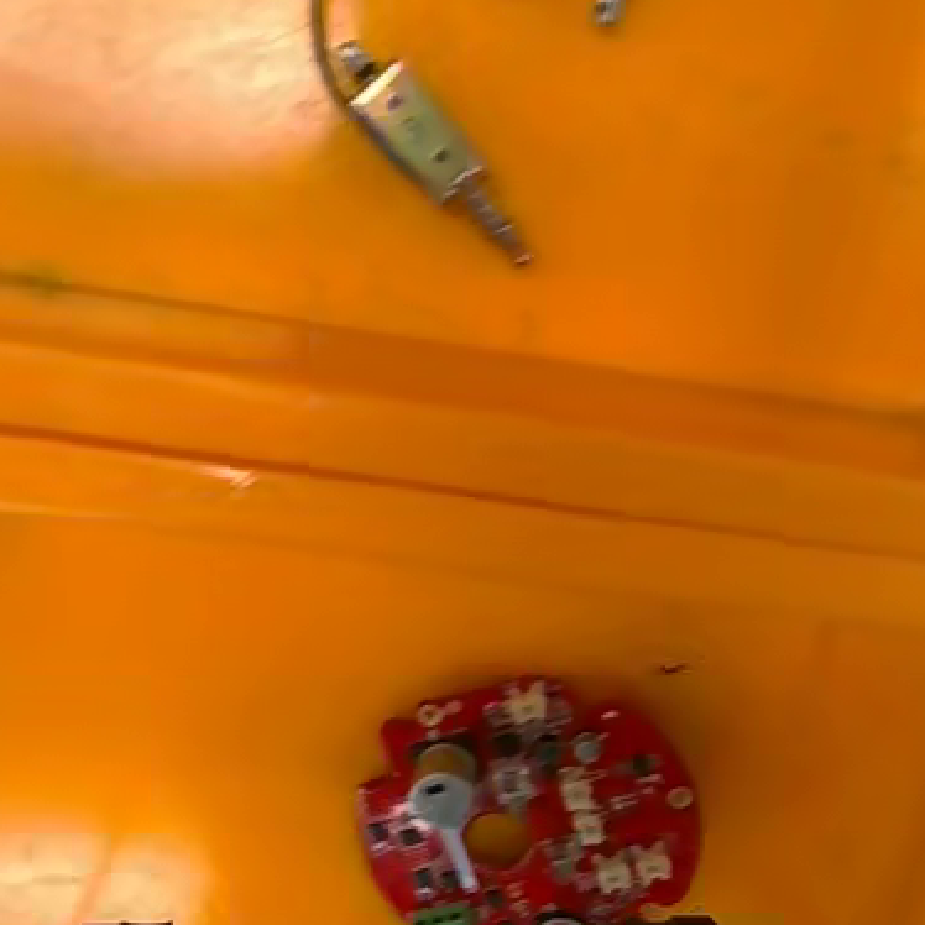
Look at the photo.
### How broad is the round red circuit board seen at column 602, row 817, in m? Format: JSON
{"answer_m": 0.090}

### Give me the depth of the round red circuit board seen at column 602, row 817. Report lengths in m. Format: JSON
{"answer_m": 0.258}

